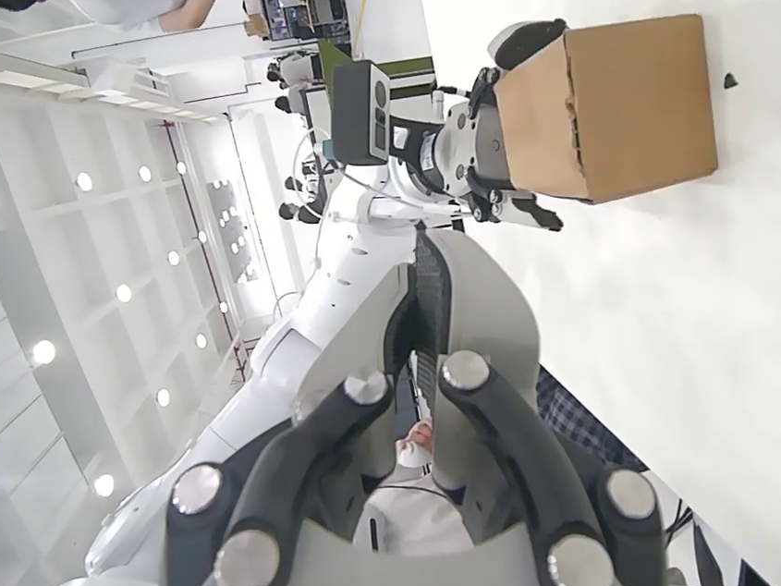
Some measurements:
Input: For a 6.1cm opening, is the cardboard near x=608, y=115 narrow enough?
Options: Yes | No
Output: No
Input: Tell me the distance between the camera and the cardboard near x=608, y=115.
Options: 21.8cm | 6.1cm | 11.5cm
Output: 21.8cm
